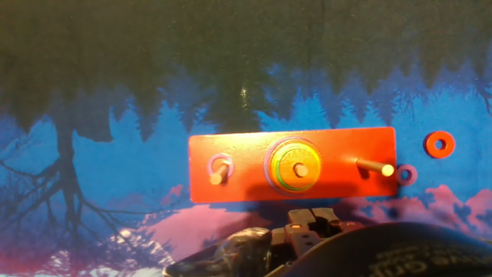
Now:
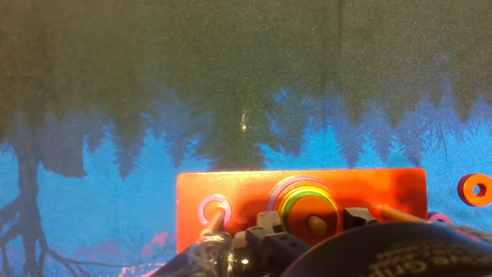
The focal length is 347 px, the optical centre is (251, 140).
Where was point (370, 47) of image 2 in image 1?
[349, 25]
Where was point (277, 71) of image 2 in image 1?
[269, 49]
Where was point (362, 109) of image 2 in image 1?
[342, 79]
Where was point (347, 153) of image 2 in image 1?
[329, 116]
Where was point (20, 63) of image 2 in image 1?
[53, 47]
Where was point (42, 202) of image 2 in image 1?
[78, 163]
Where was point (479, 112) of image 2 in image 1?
[442, 79]
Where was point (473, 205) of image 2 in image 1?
[435, 157]
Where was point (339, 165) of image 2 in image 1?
[323, 126]
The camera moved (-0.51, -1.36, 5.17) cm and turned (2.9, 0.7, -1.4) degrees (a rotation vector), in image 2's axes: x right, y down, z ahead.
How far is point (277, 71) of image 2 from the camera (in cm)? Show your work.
In image 1: (269, 49)
Lens distortion: small
Without the rotation = (269, 49) rotated by (-2.9, -0.7, 1.4) degrees = (267, 68)
Shift in x = 267 - 277 = -10 px
Pixels from centre = 267 - 251 = 16 px
Depth = (focal length * move right - pixels from centre * move ahead) / shift = (347 * (-0.51) - 16 * 5.17) / (-10) = (-176.97 - 82.72) / (-10) = -259.69 / (-10) = 26.0 cm
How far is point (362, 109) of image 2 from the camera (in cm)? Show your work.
In image 1: (342, 79)
Lens distortion: small
Without the rotation = (342, 79) rotated by (-2.9, -0.7, 1.4) degrees = (338, 99)
Shift in x = 338 - 362 = -24 px
Pixels from centre = 338 - 251 = 87 px
Depth = (focal length * move right - pixels from centre * move ahead) / shift = (347 * (-0.51) - 87 * 5.17) / (-24) = (-176.97 - 449.79) / (-24) = -626.76 / (-24) = 26.1 cm
